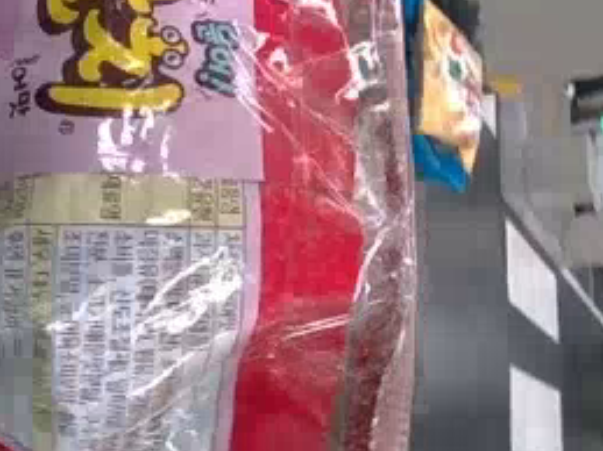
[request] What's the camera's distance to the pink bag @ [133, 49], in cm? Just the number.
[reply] 15.1
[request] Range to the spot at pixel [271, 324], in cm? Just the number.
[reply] 15.3
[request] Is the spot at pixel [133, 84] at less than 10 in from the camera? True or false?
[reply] true
